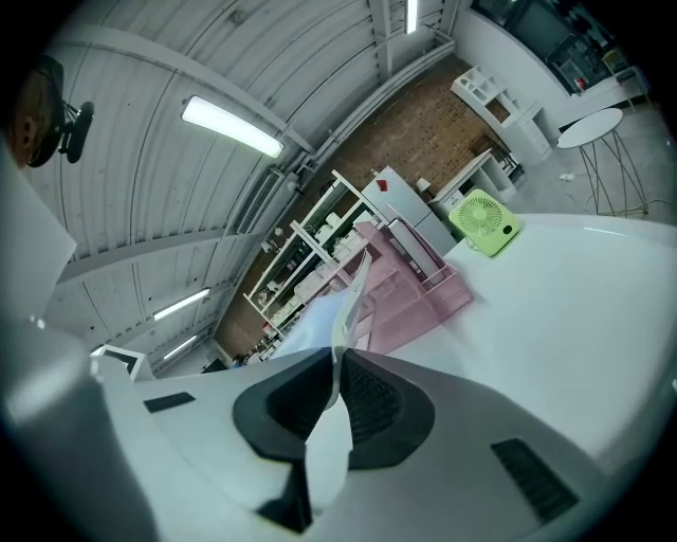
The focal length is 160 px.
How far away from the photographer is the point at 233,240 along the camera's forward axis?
295.3 centimetres

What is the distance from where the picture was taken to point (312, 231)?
9.202ft

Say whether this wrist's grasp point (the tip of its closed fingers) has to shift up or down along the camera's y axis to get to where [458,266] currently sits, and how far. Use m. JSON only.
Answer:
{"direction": "up", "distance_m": 0.065}

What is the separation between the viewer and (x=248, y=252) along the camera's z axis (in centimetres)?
365.2

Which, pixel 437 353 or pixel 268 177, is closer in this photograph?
pixel 437 353

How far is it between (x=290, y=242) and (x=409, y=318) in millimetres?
2478

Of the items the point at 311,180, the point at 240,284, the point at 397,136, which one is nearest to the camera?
the point at 397,136

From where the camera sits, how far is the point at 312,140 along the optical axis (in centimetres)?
233.0

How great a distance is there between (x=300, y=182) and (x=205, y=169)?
1.662m

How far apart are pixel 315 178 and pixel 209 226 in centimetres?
202.2

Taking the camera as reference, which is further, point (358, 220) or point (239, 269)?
point (239, 269)

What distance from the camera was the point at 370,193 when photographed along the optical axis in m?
1.997

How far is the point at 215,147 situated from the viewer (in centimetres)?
124.9

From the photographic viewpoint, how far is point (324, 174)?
2650 mm

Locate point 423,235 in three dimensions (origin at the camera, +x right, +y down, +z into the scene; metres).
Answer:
(1.184, -0.471, 1.985)

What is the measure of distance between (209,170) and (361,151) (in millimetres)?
2312

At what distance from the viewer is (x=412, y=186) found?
91.14 inches

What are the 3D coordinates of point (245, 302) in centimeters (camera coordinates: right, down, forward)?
(-255.6, 90.5, 411.6)

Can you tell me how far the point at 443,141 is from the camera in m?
1.909

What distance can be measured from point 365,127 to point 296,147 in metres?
1.236

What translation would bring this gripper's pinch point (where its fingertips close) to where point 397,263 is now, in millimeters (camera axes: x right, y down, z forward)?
(133, -68, 213)

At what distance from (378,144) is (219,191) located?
2.589m

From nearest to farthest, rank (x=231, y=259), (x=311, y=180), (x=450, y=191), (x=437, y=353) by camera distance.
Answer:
1. (x=437, y=353)
2. (x=450, y=191)
3. (x=311, y=180)
4. (x=231, y=259)

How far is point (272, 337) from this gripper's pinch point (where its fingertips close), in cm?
410.1

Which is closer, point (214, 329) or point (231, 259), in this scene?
point (231, 259)

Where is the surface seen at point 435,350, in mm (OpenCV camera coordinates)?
(192, 157, 262)

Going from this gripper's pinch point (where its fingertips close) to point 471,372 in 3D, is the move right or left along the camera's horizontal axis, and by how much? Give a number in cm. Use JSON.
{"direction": "right", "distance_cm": 20.8}
